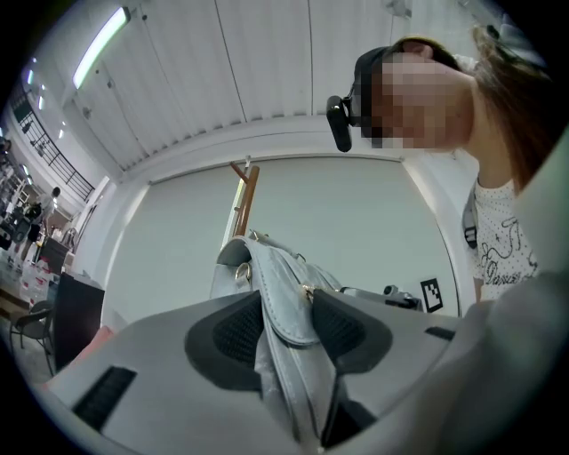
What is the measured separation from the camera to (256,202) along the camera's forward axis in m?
1.052

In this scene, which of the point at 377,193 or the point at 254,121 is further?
the point at 254,121

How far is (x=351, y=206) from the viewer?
0.953m

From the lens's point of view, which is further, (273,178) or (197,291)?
(273,178)

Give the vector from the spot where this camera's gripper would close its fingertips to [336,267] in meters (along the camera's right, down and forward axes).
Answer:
(0.286, 0.192, 0.633)

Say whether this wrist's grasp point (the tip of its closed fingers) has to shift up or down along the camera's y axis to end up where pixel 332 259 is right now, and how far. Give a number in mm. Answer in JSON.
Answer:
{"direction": "down", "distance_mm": 150}

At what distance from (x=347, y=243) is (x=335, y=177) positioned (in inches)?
24.90

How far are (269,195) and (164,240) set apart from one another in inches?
40.51

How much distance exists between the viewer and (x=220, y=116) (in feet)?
3.900

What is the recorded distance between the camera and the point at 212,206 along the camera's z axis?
1082 mm

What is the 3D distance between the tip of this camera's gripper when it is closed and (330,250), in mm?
746

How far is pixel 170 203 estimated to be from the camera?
1.204m

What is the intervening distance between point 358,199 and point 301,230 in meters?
0.540

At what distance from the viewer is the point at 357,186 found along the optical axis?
1056 millimetres

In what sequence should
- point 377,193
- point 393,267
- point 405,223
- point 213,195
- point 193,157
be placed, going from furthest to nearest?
point 193,157 → point 213,195 → point 377,193 → point 405,223 → point 393,267

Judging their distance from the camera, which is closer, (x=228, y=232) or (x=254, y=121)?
(x=228, y=232)

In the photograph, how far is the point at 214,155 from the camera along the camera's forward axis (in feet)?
4.418

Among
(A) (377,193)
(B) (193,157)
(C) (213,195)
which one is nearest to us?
(A) (377,193)

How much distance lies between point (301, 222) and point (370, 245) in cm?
48.4

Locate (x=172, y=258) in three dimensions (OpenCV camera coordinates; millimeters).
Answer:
(-896, 252, 860)

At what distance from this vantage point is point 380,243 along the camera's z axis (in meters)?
0.786

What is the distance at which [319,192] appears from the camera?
1048 millimetres

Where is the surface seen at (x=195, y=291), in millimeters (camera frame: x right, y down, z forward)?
(-591, 426, 721)

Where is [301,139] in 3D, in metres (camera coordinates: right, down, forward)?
(0.159, -0.893, 1.242)

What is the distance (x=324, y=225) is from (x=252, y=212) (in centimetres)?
53.6

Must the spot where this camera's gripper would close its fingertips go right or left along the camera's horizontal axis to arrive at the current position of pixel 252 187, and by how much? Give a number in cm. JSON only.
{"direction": "left", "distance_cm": 12.0}

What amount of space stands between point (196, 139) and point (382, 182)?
2.161 meters
